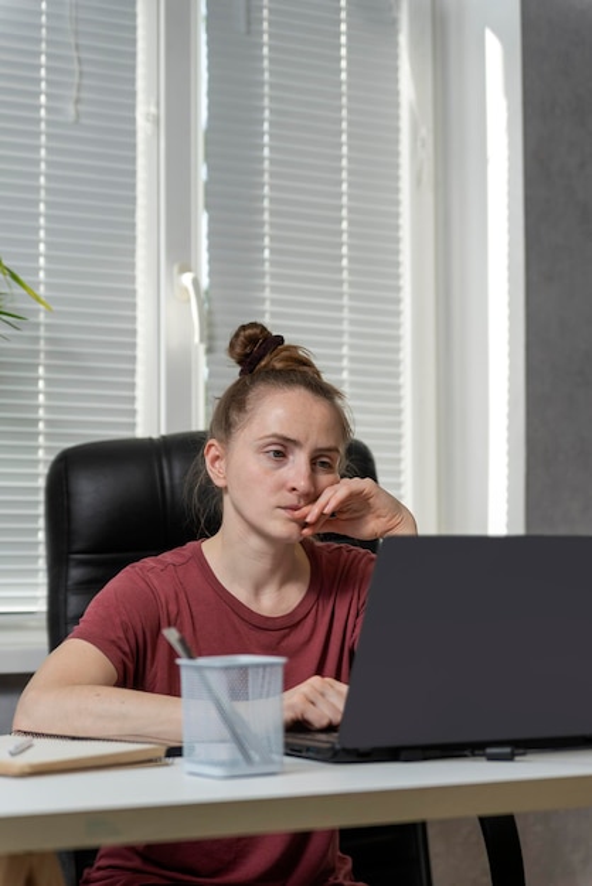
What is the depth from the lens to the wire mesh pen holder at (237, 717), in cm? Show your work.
Opposite edges: (229, 655), (229, 778)
Real size across the line of sight ≈ 10.1 cm
Size in pixels = 778 - 655 = 123 px
Focal length ≈ 1240 px
Depth = focal length × real size / size in pixels = 1240 × 10.1 / 123 = 101.8 cm
